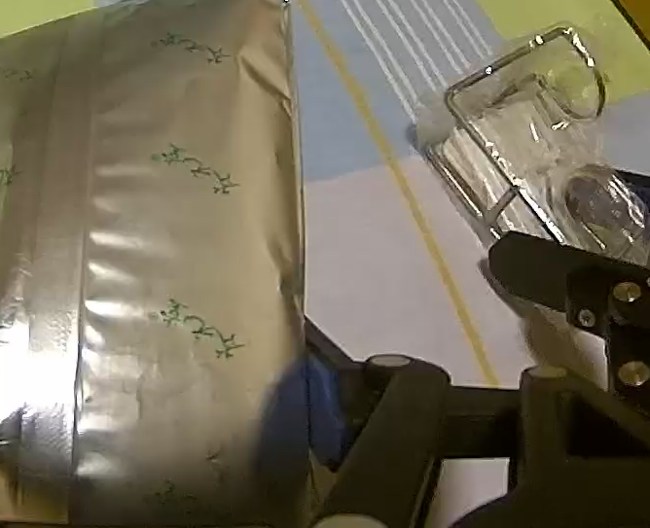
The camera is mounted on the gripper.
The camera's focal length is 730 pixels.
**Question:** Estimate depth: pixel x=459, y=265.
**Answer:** about 22.4 cm

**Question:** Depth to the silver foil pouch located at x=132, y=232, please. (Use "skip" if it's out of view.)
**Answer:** about 11.8 cm

